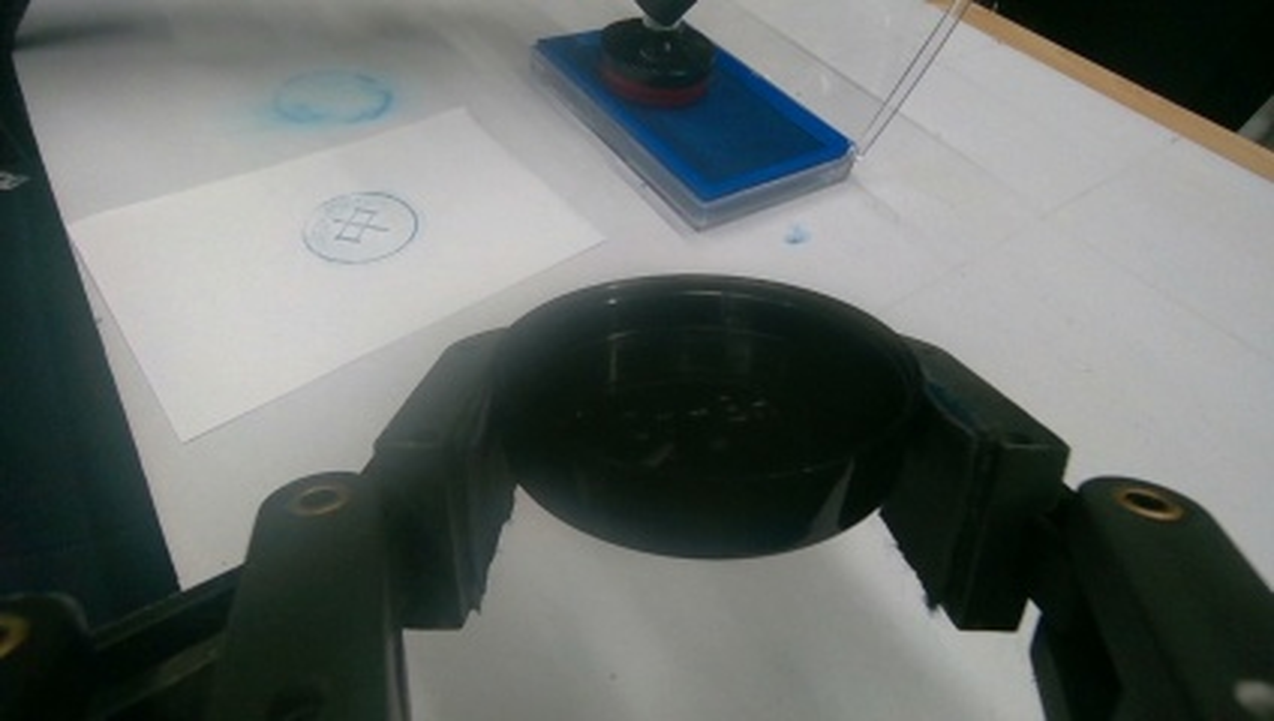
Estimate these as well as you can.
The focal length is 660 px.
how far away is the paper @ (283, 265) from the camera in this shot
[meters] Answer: 0.219m.
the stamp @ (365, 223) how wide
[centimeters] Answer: 3.8cm.
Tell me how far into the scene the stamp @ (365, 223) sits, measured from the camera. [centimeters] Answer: 23.7cm.
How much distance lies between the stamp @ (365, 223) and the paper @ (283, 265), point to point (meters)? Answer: 0.032m.
